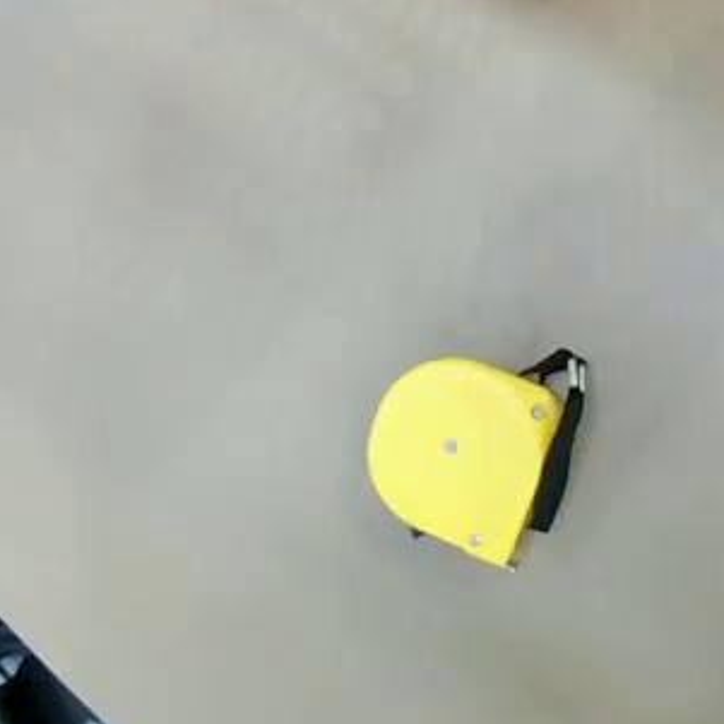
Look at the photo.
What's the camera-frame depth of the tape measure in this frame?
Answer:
10.8 inches
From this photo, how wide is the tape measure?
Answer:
2.5 inches
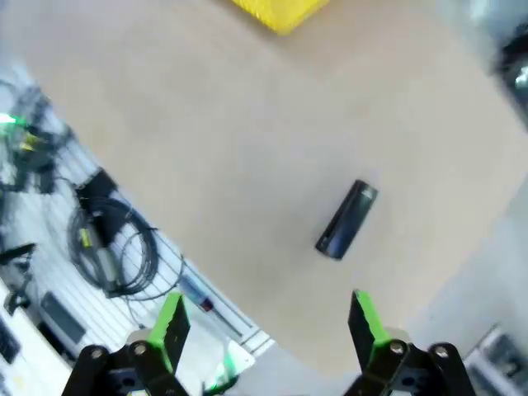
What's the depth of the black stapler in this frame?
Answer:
15.4 inches
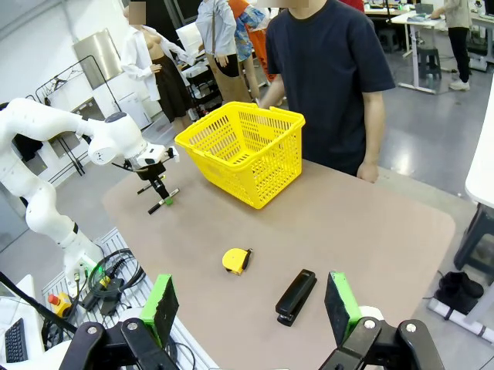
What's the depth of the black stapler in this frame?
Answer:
20.1 inches
